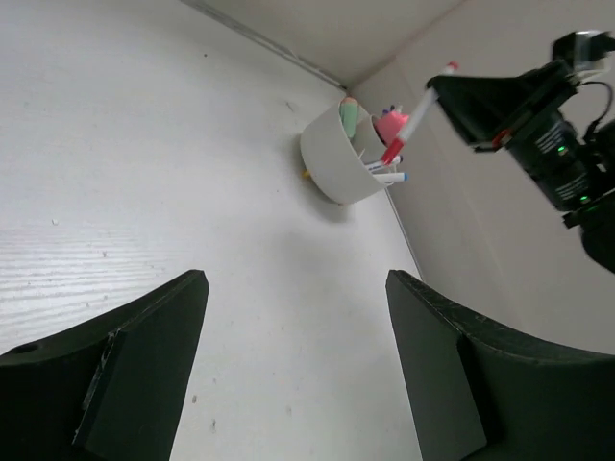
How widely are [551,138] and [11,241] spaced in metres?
0.457

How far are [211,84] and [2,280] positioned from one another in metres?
0.343

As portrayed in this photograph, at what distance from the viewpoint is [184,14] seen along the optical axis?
499 millimetres

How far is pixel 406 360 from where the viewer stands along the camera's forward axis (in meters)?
0.120

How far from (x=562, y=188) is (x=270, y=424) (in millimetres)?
369

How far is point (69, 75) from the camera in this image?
1.081ft

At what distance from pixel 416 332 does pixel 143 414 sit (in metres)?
0.076

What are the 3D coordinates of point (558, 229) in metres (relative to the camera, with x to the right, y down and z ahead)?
(0.459, -0.013, 0.688)

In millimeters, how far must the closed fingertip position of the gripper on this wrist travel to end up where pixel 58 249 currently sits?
211

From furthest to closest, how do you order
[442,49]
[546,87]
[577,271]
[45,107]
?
[442,49] → [577,271] → [546,87] → [45,107]

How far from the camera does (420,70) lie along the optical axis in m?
0.820

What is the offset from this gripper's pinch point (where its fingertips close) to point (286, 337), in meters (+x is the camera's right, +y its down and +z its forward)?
(-0.019, 0.094, 0.258)

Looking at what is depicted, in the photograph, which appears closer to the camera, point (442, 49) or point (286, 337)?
point (286, 337)

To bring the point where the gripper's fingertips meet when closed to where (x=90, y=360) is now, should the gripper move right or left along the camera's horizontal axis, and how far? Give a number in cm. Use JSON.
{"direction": "left", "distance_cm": 3.6}

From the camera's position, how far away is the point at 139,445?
0.092 metres

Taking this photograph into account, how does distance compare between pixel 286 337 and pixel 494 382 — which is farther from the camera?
pixel 286 337

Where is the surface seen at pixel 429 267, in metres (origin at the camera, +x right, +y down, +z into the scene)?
(0.264, 0.070, 0.836)

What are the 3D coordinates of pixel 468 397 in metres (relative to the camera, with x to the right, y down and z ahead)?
(0.031, 0.032, 0.073)

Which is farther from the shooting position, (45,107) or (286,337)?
(286,337)

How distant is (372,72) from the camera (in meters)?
0.893

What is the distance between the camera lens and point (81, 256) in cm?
27.7

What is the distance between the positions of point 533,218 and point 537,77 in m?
0.432

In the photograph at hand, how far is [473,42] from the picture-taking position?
29.55 inches

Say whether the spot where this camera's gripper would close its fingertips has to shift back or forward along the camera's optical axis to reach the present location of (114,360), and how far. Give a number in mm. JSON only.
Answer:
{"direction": "back", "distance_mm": 69}

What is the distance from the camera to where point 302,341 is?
1.384ft

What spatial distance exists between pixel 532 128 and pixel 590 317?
494 mm

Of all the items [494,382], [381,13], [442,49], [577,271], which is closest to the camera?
[494,382]
